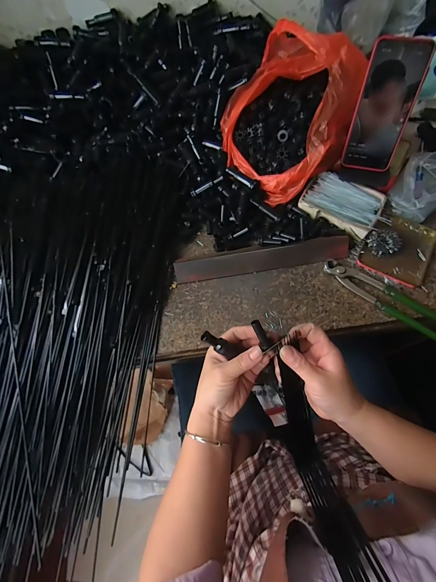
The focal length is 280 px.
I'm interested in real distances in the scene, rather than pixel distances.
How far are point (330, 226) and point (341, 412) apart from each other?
294mm

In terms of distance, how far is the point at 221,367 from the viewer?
1.062 ft

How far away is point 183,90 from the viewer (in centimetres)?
53.0

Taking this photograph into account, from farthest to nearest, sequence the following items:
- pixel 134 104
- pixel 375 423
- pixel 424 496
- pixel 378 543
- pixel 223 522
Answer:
1. pixel 134 104
2. pixel 223 522
3. pixel 375 423
4. pixel 424 496
5. pixel 378 543

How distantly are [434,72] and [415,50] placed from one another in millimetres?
216

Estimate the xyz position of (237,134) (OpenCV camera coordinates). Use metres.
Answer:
(0.037, -0.281, 0.488)

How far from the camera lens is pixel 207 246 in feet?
1.599

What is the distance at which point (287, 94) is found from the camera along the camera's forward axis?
474 millimetres

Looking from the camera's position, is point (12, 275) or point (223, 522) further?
point (12, 275)

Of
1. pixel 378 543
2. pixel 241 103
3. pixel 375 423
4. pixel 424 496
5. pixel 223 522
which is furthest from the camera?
pixel 241 103

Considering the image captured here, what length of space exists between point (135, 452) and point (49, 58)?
3.780 feet

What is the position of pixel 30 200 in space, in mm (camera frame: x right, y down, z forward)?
(-322, -157, 496)

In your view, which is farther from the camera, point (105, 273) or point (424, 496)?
point (105, 273)

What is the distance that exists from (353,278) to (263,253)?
0.149m

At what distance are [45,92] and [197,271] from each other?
493 mm

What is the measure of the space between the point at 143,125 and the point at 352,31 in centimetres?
43.0

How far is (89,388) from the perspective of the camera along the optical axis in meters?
0.396

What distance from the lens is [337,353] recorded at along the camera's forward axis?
11.85 inches

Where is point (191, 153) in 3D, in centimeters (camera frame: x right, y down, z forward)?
(-4.9, -26.1, 52.2)

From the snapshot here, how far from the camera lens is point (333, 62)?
40.3 centimetres

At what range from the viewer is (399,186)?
0.451 m

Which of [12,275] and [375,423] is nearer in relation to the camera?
[375,423]

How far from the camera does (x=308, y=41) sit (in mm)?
409
